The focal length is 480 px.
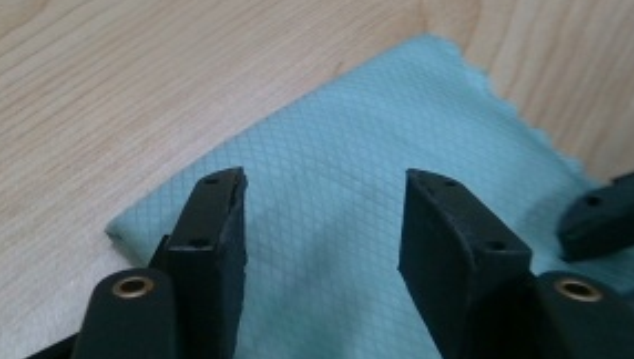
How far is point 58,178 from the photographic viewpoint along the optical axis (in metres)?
0.130

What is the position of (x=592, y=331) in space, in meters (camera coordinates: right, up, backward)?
(0.033, -0.018, -0.060)

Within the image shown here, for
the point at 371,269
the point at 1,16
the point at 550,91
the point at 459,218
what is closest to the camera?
the point at 459,218

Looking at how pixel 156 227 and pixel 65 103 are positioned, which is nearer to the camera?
pixel 156 227

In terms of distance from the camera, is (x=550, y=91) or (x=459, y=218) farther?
(x=550, y=91)

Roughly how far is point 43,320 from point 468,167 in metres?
0.118

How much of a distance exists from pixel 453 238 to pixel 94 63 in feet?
0.427

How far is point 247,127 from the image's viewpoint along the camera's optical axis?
150 mm

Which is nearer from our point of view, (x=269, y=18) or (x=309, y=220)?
(x=309, y=220)

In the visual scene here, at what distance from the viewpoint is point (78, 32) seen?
15.9cm

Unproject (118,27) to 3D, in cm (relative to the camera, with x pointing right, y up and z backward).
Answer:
(-6.9, 5.3, -16.3)

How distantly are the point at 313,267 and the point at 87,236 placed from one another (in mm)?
61

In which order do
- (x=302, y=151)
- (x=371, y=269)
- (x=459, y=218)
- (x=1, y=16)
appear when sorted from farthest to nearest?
(x=1, y=16) > (x=302, y=151) > (x=371, y=269) > (x=459, y=218)

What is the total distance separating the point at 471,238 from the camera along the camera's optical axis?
74 mm

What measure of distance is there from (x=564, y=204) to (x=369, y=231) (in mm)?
69

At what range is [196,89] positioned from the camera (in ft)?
0.505

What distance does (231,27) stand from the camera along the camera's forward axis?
171 millimetres

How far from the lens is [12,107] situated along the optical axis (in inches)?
5.47

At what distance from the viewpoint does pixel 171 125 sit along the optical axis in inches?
5.73

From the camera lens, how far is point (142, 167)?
0.136m

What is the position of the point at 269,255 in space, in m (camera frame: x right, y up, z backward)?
(-0.011, -0.018, -0.110)

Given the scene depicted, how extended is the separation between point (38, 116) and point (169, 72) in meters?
0.043

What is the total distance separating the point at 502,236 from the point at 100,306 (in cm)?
5.9
